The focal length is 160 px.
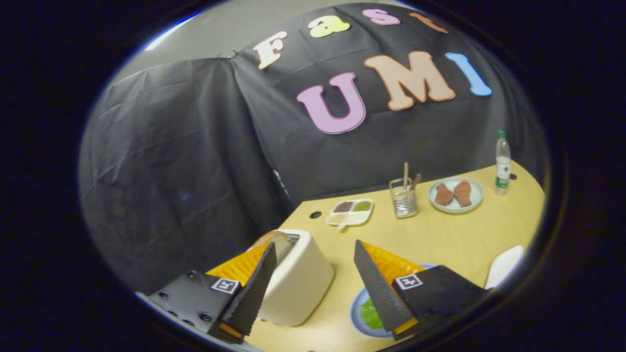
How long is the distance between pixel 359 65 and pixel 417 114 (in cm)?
38.0

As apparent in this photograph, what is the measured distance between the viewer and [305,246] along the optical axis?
0.855ft

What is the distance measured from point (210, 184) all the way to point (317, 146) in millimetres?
597

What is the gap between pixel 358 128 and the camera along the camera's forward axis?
0.700 m

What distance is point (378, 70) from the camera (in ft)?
1.709

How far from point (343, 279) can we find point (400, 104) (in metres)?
0.779

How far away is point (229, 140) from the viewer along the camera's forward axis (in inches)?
30.24

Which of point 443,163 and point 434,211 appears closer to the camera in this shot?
point 434,211

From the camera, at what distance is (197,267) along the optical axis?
1.653 ft

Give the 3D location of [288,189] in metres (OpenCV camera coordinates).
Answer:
(-0.187, 0.056, 1.006)

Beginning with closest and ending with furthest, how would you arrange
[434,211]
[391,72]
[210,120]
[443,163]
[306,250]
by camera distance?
[306,250] < [434,211] < [391,72] < [443,163] < [210,120]

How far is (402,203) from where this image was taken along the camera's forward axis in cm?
45.1

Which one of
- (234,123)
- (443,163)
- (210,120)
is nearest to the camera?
(443,163)

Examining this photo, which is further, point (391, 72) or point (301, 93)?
point (301, 93)

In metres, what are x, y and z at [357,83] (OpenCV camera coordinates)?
(0.183, -0.528, 0.594)

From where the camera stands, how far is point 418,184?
60.2cm

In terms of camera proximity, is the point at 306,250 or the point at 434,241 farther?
the point at 434,241

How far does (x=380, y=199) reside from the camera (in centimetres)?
61.3

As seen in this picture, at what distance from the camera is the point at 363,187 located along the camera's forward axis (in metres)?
0.818

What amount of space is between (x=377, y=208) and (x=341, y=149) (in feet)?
1.253

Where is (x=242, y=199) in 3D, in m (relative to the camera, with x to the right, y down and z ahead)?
(-0.416, 0.108, 0.818)

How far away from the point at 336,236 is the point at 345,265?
13.8 centimetres

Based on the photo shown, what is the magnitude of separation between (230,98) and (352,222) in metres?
1.019
